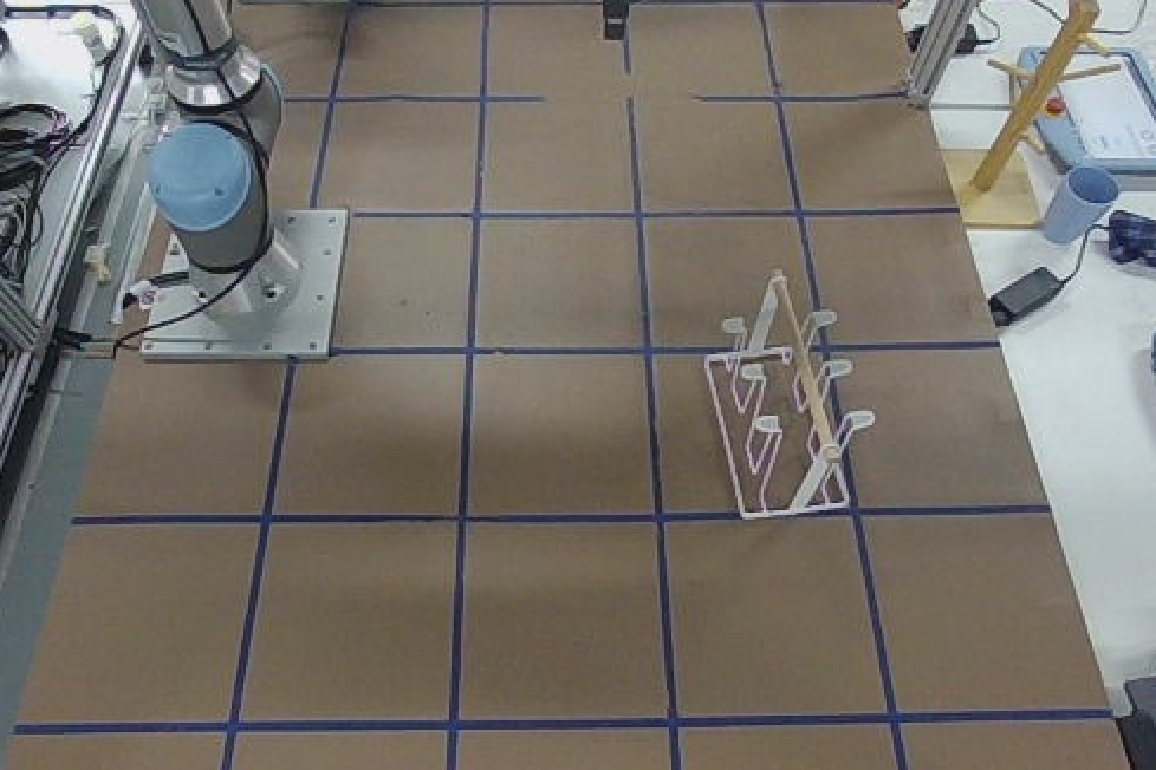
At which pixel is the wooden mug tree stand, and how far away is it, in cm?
(986, 187), 139.7 cm
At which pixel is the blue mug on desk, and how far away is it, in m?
(1083, 197), 1.295 m
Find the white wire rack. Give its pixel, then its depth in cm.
(786, 433), 111.8 cm
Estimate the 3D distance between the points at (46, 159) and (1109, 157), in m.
2.364
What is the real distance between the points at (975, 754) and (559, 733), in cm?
44.1
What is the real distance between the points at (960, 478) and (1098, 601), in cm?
22.7
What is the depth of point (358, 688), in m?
0.963
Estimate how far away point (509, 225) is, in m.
1.286
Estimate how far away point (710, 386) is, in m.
1.149
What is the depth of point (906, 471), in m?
1.086
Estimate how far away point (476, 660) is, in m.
0.978
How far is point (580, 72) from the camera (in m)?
1.448
